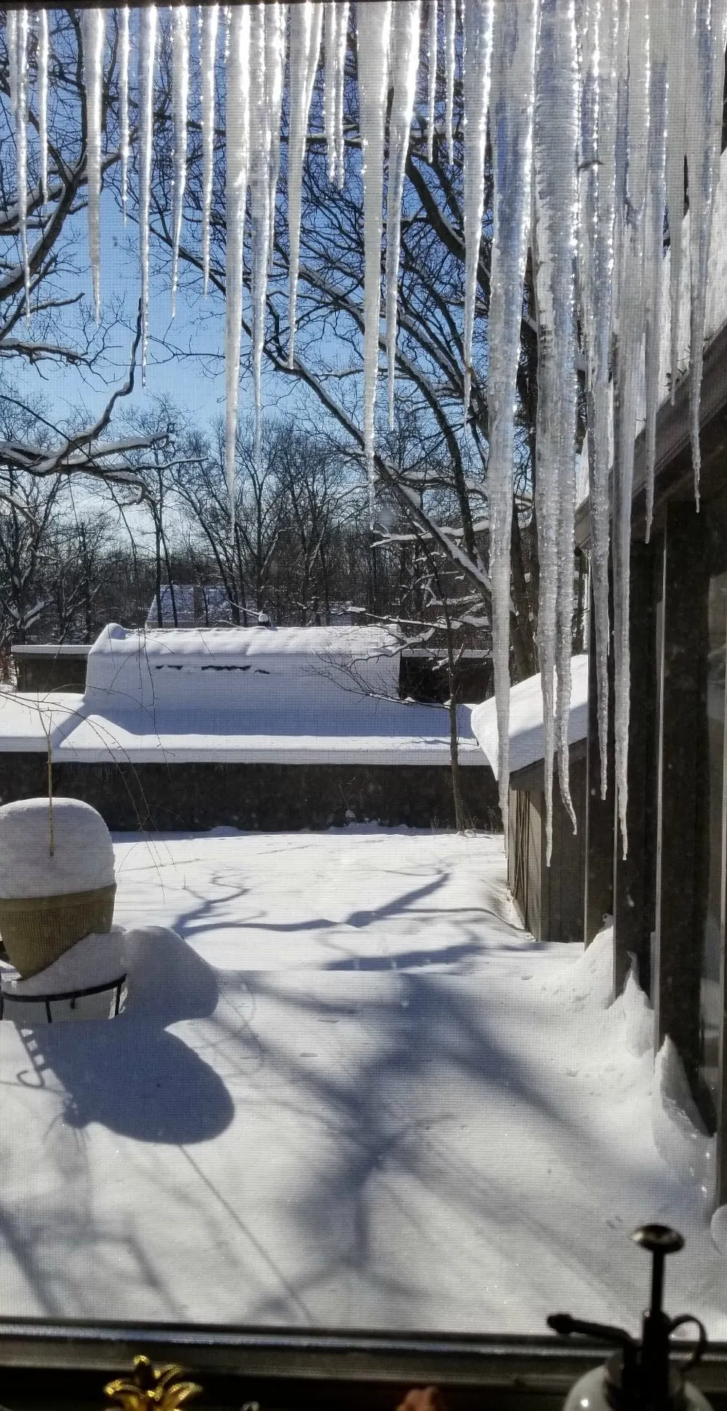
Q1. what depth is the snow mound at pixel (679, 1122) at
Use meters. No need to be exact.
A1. 2.8

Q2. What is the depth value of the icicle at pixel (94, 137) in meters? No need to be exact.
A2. 2.0

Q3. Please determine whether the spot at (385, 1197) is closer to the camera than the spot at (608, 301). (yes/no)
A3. No

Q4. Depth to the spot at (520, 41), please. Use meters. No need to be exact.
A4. 2.0

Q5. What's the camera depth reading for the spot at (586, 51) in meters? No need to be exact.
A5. 2.0

